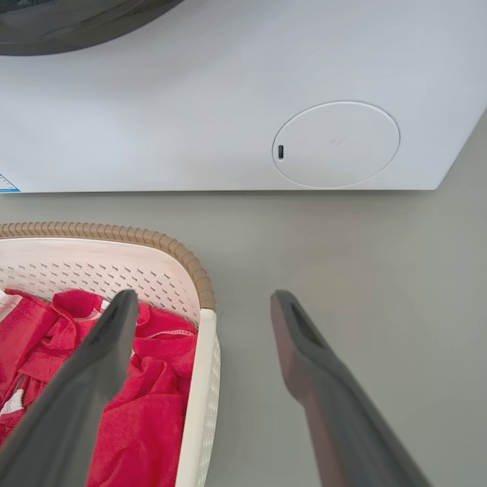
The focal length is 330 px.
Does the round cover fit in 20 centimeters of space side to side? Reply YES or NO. YES
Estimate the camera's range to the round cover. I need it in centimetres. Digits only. 27.2
